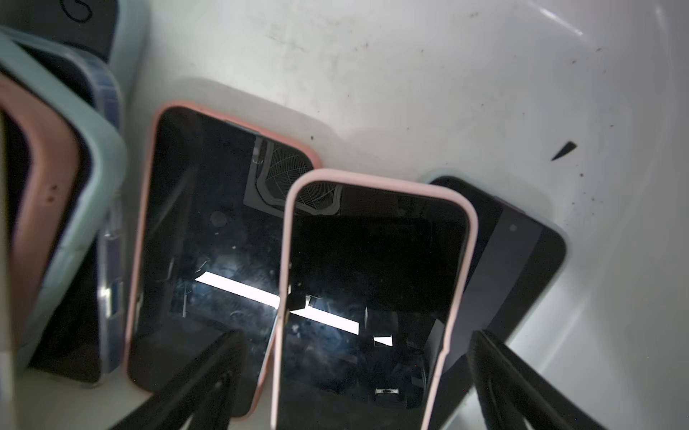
- What left/right and up/down correction puts the pink-cased phone at (x=420, y=189) dead ahead of the jaws?
- 1.1 inches right; 2.0 inches up
- how much further forward from fingertips to the pink-cased phone at (x=420, y=189)
- 1.2 inches
